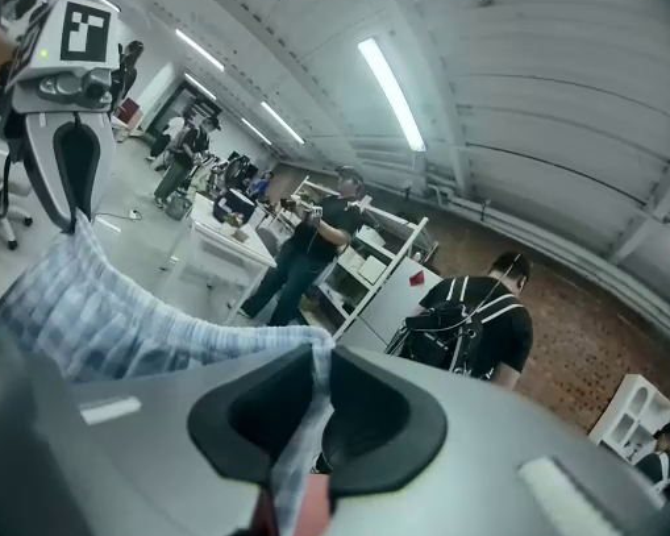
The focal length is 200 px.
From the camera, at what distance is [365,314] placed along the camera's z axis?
208.7 cm

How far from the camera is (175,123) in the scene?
2.218m

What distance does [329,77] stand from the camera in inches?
74.66

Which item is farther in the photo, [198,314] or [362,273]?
[362,273]

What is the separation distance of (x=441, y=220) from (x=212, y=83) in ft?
18.775

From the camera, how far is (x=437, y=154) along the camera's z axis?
2097mm

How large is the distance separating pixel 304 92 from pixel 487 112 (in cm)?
250.3

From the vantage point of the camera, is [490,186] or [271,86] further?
[271,86]

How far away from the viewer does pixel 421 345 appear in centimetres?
73.6

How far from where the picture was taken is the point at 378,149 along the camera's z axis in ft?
8.725

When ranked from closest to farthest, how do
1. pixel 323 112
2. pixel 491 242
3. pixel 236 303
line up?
pixel 236 303, pixel 491 242, pixel 323 112

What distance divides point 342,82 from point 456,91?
1.444 metres

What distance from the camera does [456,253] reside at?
2.273 m

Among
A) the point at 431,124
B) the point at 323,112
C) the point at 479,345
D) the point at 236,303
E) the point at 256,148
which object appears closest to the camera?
the point at 479,345

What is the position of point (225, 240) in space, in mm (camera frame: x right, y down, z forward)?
(-632, -152, 1047)

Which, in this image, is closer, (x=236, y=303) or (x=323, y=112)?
(x=236, y=303)

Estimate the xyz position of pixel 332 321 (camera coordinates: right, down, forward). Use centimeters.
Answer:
(-3.3, 73.6, 267.0)

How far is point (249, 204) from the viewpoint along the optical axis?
49.24 inches

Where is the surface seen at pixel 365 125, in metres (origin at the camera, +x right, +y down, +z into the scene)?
(0.468, -2.097, 2.503)

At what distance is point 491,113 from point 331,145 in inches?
125.45

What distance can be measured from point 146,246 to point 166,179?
1462mm

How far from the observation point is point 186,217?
8.272 ft

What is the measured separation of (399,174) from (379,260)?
4.388 feet
